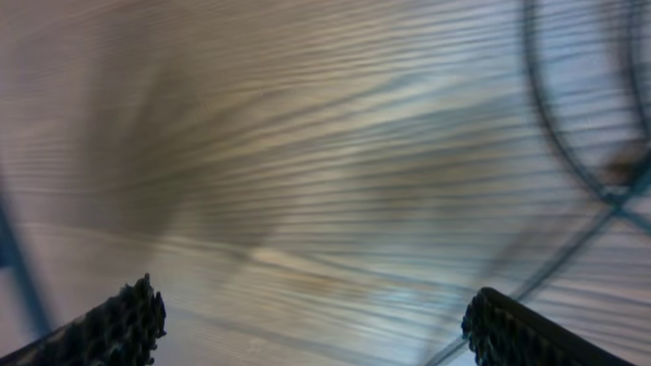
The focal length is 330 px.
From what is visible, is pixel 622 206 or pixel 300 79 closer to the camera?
pixel 622 206

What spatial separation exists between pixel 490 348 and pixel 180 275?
0.29 metres

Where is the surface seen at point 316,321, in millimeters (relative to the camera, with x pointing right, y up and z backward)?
(-7, -107, -255)

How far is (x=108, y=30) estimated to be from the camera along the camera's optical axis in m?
0.30

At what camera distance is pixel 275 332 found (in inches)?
10.79

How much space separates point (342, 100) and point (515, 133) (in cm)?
10.3

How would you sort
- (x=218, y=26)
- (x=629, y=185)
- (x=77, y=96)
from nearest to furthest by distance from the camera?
(x=629, y=185)
(x=218, y=26)
(x=77, y=96)

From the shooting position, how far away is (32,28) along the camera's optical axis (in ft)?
1.13

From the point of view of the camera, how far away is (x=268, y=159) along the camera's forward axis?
0.25 meters

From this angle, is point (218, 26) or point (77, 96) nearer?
point (218, 26)

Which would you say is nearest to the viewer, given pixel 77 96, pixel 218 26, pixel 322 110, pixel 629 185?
pixel 629 185

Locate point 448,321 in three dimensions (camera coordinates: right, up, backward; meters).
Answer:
(0.079, -0.089, -0.213)

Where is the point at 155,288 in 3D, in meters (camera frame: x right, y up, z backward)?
(-0.171, -0.106, -0.330)

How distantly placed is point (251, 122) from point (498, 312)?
0.686ft

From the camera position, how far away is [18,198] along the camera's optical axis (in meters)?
0.41

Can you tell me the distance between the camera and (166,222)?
1.007 feet

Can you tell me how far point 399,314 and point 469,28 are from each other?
182 millimetres

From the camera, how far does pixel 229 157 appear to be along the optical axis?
0.26 m

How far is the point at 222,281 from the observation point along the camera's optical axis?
290mm

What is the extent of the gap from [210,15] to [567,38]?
23.2 centimetres

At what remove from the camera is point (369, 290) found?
232 mm

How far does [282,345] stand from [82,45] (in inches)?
13.32

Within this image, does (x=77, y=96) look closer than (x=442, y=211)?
No
